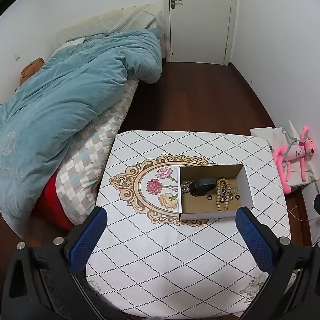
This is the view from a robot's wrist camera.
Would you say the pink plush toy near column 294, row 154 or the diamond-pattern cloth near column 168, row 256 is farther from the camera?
pink plush toy
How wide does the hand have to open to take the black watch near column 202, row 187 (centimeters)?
7.3
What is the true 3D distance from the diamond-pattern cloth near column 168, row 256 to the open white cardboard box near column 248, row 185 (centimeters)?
26.3
